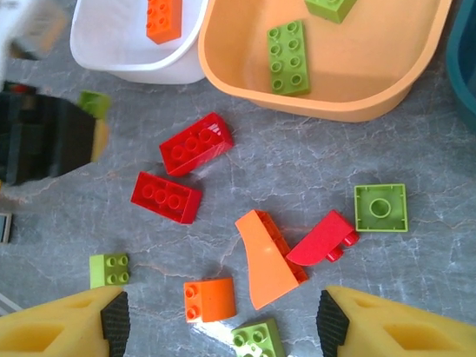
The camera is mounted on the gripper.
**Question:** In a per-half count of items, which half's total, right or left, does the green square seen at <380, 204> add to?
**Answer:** right

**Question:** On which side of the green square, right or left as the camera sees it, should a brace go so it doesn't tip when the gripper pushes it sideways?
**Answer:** right

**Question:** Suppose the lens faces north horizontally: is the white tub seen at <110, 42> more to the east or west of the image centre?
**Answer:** west

